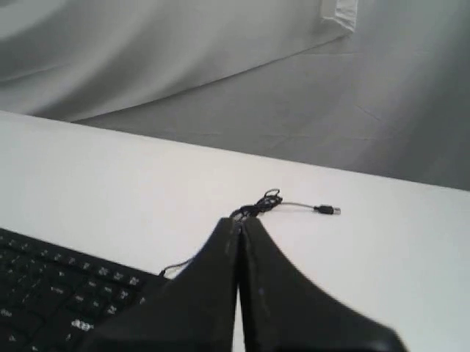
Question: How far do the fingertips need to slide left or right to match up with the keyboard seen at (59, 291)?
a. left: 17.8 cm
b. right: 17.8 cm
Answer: a

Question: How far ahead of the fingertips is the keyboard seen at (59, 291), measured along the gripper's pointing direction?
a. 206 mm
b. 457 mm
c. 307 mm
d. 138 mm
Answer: a

